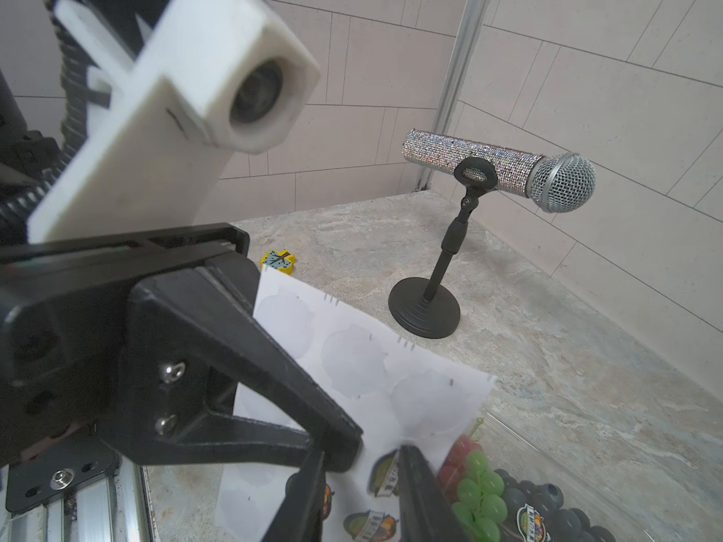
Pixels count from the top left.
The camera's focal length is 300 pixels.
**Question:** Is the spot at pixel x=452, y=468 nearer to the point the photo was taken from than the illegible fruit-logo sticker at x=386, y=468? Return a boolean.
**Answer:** false

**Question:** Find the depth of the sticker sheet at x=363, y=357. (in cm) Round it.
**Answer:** Looks like 9cm.

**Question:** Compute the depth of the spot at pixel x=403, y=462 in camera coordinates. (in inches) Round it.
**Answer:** Around 3in.

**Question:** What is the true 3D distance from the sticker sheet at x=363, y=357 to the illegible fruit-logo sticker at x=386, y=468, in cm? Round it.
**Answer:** Just about 3cm.

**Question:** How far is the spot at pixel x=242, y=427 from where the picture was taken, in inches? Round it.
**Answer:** About 4in from the camera.

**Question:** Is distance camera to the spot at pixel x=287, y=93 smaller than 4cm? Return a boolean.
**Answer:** false

